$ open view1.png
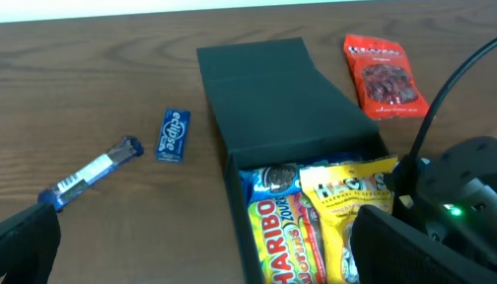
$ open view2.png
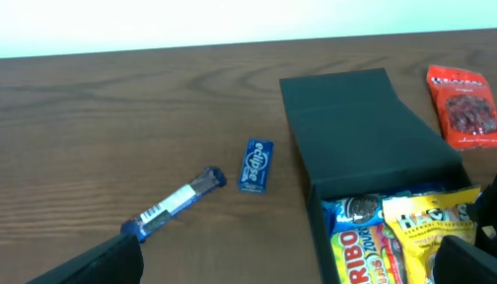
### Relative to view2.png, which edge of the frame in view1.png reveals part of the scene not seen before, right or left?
right

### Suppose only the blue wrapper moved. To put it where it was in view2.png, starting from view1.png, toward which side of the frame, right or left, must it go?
right

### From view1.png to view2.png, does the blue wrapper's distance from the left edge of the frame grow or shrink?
grow

